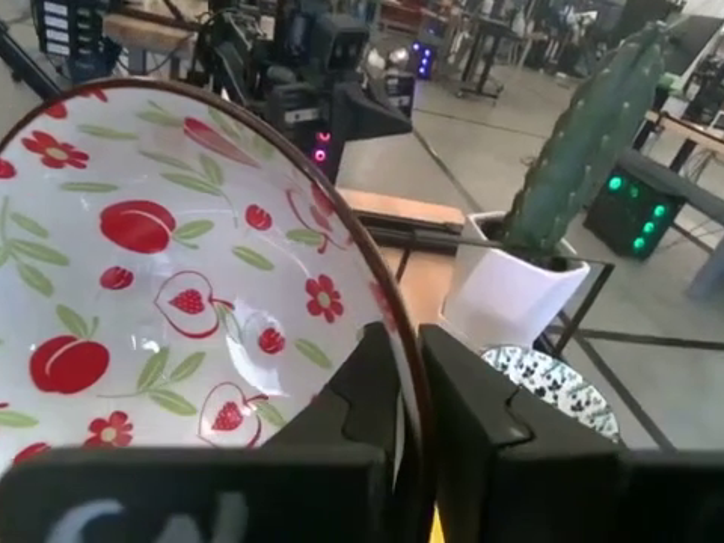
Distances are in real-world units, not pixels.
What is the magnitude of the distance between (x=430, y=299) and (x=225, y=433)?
0.559 metres

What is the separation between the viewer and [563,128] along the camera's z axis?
0.483 meters

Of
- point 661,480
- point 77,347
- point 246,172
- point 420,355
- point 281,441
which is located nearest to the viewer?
point 661,480

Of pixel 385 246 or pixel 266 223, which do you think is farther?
pixel 385 246

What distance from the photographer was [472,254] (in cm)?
53.9

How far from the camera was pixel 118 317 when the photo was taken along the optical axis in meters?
0.158

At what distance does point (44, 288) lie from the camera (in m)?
0.151

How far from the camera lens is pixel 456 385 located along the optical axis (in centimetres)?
7.6

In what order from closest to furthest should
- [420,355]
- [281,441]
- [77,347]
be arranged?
[281,441] < [420,355] < [77,347]

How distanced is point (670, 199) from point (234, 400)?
367.0cm

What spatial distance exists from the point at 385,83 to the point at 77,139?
0.442 meters

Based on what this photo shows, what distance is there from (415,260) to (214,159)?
2.189ft

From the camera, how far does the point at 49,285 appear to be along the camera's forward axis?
0.495 feet

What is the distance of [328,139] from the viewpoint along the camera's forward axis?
1.594ft

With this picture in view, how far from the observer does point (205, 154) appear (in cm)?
12.6

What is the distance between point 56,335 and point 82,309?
11 millimetres

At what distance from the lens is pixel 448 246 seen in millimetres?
840

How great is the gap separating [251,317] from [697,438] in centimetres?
240.8

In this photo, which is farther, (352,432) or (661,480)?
(352,432)

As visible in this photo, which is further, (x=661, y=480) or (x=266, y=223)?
(x=266, y=223)

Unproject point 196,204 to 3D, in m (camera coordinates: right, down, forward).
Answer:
(-0.047, -0.019, 0.141)

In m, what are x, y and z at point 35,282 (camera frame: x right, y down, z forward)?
(-0.100, 0.003, 0.149)

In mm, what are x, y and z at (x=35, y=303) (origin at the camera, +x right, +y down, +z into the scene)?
(-101, 10, 151)
